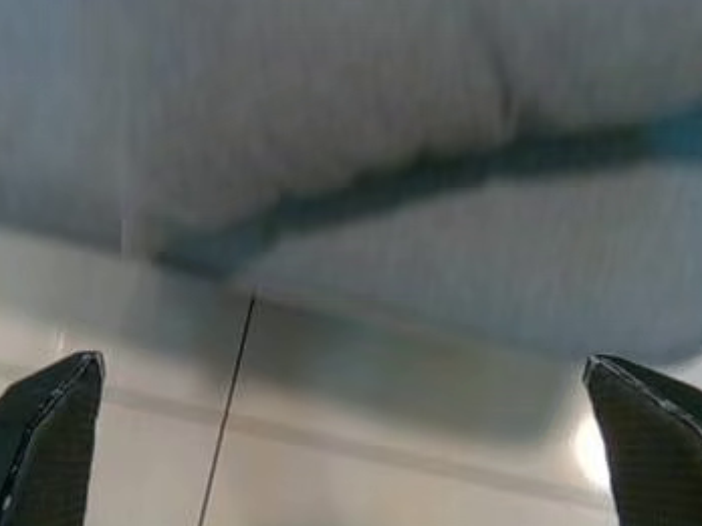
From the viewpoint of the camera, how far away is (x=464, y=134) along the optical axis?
1.091ft

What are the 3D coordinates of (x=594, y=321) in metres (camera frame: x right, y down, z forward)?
(0.105, 0.026, 0.363)

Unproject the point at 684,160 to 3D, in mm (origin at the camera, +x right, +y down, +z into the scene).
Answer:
(143, -44, 365)

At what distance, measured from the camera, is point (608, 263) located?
36.5 centimetres

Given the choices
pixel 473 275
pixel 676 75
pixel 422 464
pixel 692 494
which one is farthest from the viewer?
pixel 422 464

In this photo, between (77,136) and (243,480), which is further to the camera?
(243,480)

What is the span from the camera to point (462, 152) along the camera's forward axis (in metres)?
0.349

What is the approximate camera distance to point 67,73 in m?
0.443

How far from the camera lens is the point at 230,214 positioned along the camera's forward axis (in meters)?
0.341

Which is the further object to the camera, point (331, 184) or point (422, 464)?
point (422, 464)

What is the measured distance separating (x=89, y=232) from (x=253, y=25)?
0.622 feet

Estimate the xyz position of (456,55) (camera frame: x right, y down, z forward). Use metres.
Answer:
(0.038, -0.076, 0.305)

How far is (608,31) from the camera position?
29.5 cm

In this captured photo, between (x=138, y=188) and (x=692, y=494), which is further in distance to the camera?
(x=138, y=188)

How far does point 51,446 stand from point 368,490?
26.13 inches

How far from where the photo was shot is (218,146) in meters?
0.306

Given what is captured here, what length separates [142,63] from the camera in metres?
0.310

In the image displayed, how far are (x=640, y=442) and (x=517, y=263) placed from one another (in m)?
0.272

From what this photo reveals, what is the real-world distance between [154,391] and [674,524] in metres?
0.753

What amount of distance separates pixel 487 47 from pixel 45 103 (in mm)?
259

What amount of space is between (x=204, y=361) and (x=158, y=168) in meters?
0.516

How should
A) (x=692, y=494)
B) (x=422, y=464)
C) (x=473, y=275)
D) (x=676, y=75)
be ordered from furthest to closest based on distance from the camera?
(x=422, y=464) → (x=473, y=275) → (x=676, y=75) → (x=692, y=494)

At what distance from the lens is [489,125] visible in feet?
1.087
